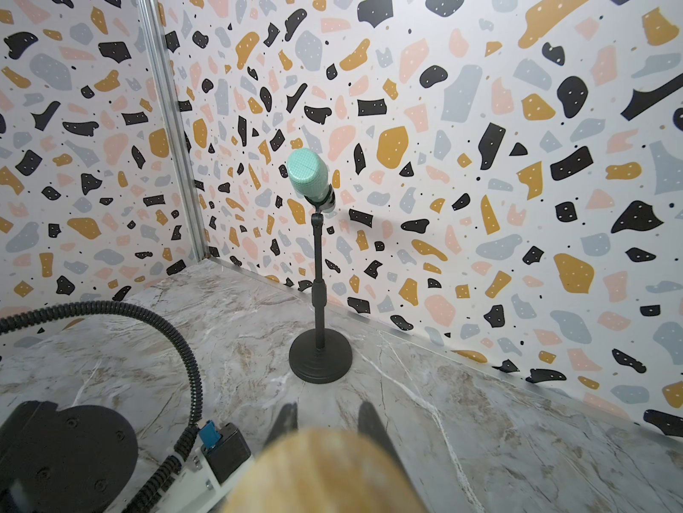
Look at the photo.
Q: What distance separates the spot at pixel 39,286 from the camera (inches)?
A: It's 22.6 inches away.
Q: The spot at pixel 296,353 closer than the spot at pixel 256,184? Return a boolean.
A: true
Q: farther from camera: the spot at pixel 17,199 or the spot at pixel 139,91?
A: Probably the spot at pixel 139,91.
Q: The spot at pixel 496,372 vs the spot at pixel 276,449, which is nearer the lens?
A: Going with the spot at pixel 276,449.
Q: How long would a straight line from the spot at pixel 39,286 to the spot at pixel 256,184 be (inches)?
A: Approximately 19.5 inches.
